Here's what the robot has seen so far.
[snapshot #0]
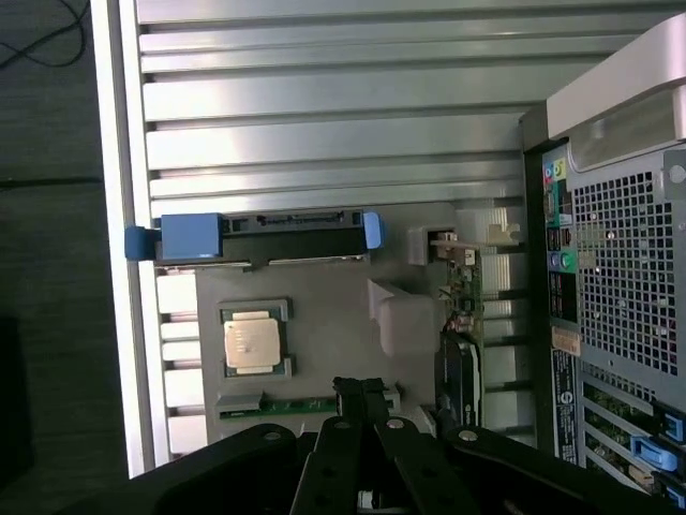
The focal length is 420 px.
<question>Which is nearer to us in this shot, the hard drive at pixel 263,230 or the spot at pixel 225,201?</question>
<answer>The hard drive at pixel 263,230</answer>
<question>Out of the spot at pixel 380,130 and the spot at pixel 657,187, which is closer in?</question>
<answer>The spot at pixel 657,187</answer>
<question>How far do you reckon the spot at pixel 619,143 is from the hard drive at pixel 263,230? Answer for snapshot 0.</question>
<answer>221 millimeters</answer>
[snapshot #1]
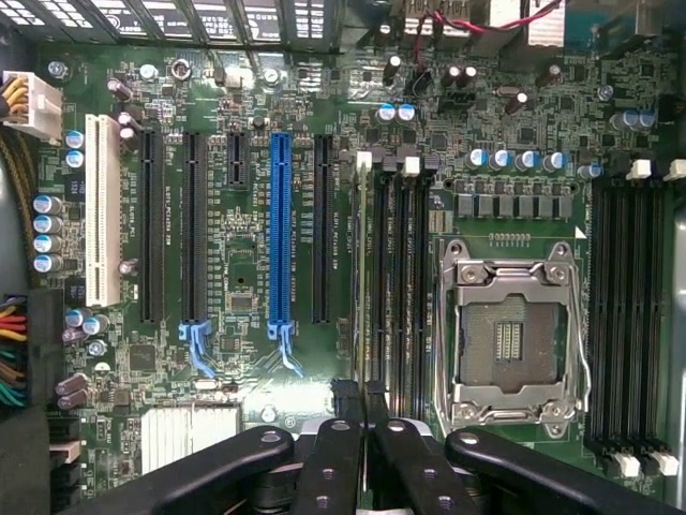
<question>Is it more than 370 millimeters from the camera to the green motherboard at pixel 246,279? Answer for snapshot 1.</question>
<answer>No</answer>
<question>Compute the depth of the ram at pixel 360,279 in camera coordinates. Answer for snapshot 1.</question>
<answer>204 millimeters</answer>
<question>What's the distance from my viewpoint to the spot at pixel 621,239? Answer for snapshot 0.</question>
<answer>255 millimeters</answer>
